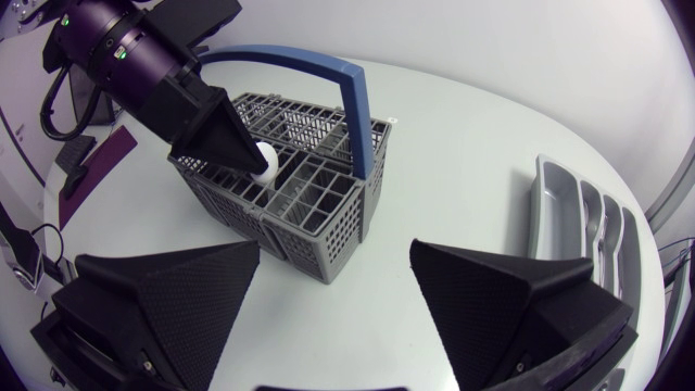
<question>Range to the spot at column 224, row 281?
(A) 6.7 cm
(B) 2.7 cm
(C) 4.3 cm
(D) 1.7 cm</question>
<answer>(A) 6.7 cm</answer>
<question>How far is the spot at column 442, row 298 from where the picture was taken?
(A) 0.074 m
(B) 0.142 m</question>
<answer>(A) 0.074 m</answer>
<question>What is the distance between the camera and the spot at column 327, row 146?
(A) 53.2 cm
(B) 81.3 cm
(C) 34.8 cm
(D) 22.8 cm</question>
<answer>(D) 22.8 cm</answer>
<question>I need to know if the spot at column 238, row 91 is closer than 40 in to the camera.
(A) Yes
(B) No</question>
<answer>(A) Yes</answer>
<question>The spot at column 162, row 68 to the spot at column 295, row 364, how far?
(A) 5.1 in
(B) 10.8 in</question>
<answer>(B) 10.8 in</answer>
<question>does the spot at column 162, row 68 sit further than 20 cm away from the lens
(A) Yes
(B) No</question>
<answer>(B) No</answer>
